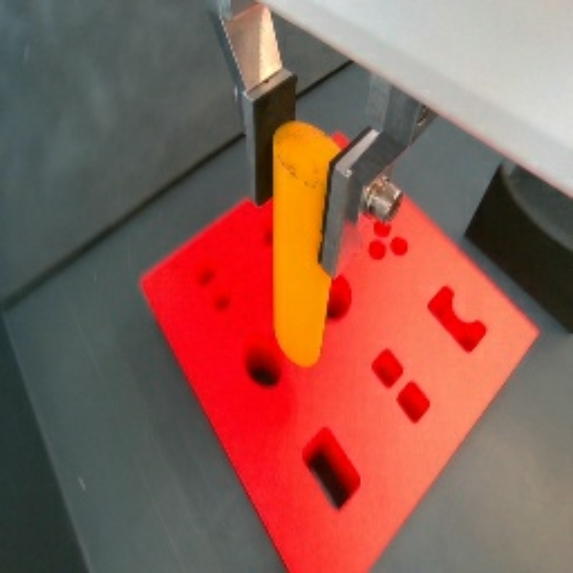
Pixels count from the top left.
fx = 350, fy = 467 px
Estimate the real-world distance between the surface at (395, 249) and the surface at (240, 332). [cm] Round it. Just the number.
15
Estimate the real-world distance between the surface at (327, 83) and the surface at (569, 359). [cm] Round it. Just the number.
37
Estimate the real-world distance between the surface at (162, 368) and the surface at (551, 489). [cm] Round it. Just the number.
32
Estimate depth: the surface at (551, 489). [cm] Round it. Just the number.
27
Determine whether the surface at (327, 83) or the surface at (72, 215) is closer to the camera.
surface at (72, 215)
